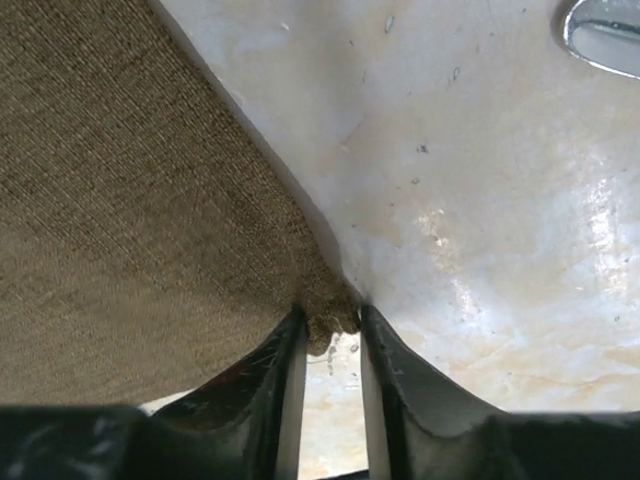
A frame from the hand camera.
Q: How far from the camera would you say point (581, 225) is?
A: About 4.8 in from the camera.
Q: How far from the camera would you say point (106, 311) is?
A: About 5.9 in from the camera.
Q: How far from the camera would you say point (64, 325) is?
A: About 6.0 in from the camera.
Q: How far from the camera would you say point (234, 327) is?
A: About 6.0 in from the camera.
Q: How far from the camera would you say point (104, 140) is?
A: About 4.3 in from the camera.
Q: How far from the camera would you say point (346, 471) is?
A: About 9.0 in from the camera.
